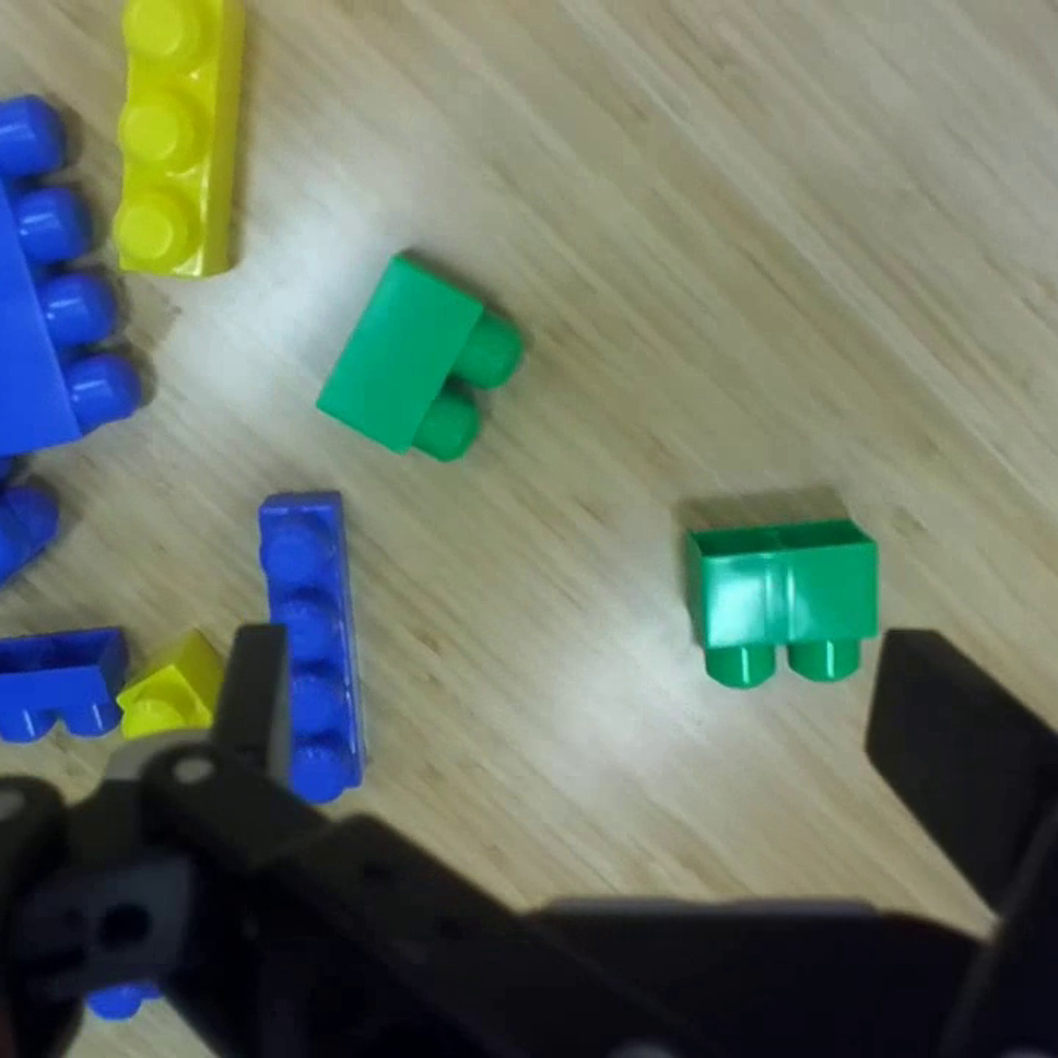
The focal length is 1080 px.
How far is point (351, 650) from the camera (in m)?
0.454
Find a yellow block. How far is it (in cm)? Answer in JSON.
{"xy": [175, 215], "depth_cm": 36.6}
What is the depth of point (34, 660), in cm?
47.7
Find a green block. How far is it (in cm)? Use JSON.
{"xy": [437, 350], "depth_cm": 39.3}
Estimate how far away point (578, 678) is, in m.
0.465
